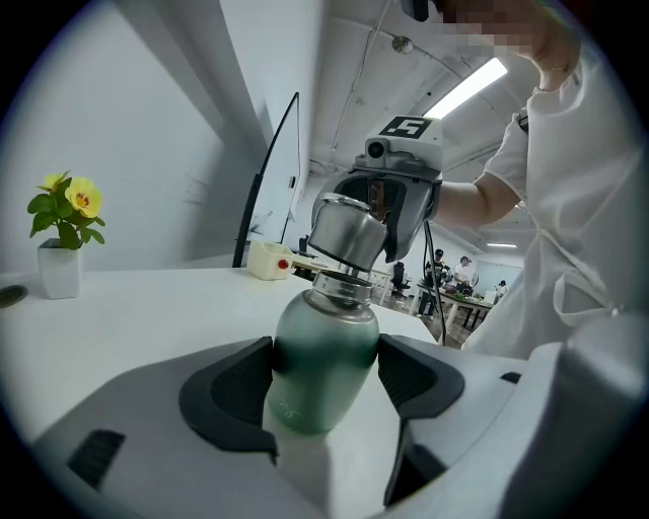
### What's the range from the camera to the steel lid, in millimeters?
It's about 83 mm away.

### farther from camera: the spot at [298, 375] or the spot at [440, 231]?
The spot at [440, 231], it's more distant.

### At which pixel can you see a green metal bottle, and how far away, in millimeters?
[321, 355], 80 mm

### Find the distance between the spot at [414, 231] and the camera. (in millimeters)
Depth: 95 mm.

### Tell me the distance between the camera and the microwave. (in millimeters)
There isn't a microwave in this view.

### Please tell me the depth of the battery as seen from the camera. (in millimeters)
This photo doesn't show any battery.

